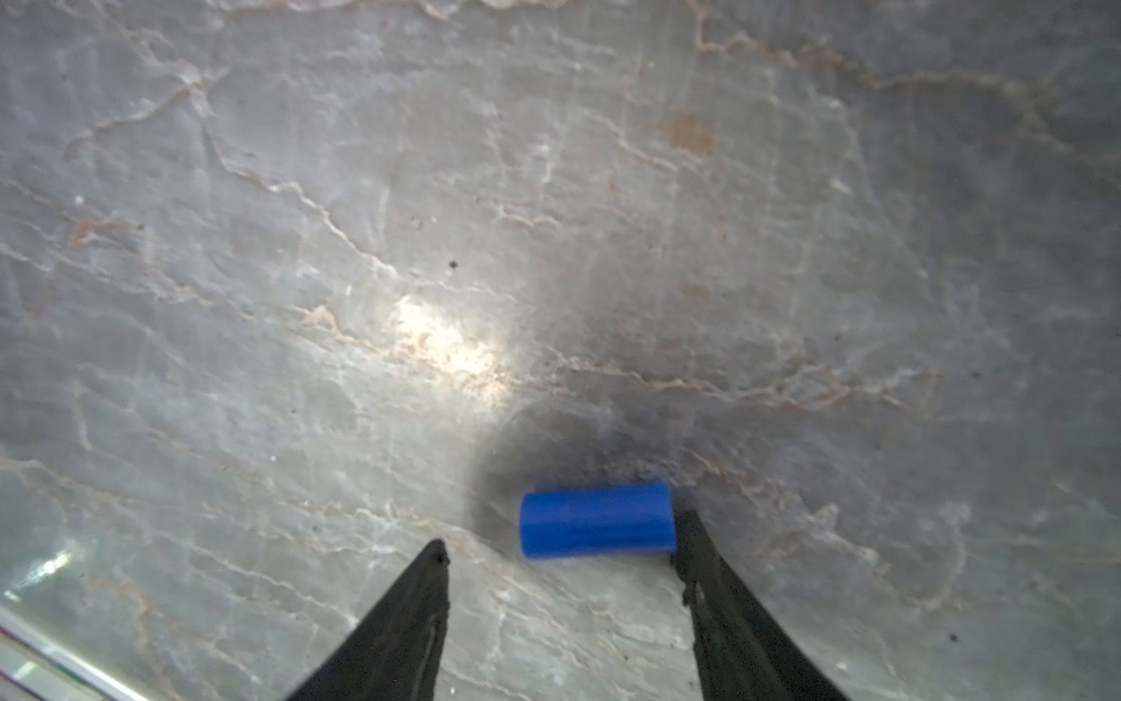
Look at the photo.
How far does the loose blue pen cap at pixel <596, 521> extend at its longest? I need it in inches. I'd say 1.3 inches.
what depth is the loose blue pen cap at pixel <596, 521> at
I need it in inches. Close to 3.4 inches.
